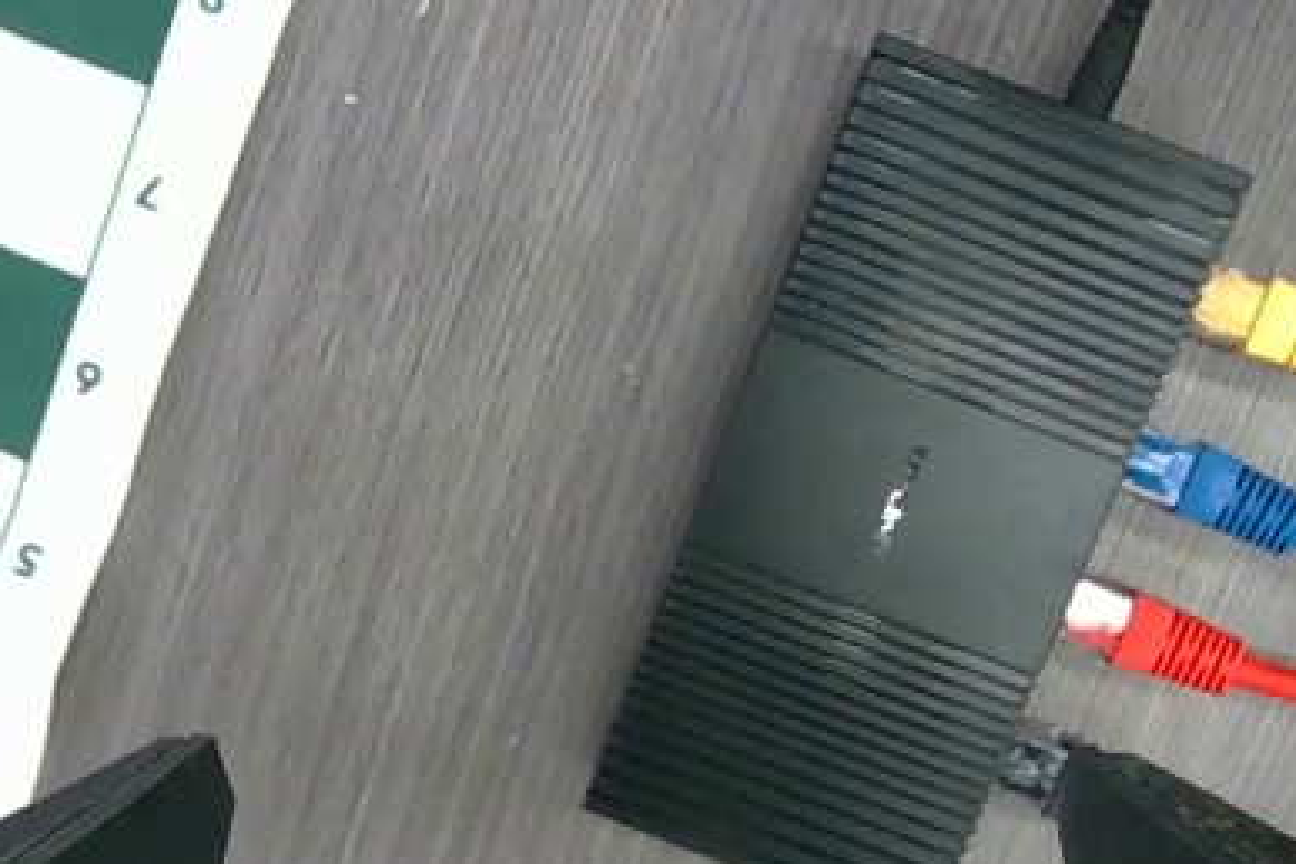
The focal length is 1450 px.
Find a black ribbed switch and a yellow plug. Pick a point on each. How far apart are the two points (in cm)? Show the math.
Black ribbed switch: at (1016, 229), depth ~ 23.4 cm
Yellow plug: at (1264, 319), depth ~ 24.3 cm
Gap in the image plane ~ 4.6 cm
Depth gap = 24.3 - 23.4 = 0.9 cm
Total distance = sqrt(gap in the image plane**2 + depth gap**2) = sqrt(4.6**2 + 0.9**2) = 4.7 cm
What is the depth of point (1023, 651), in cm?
24.4
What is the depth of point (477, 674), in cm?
27.8
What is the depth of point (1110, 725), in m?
0.27
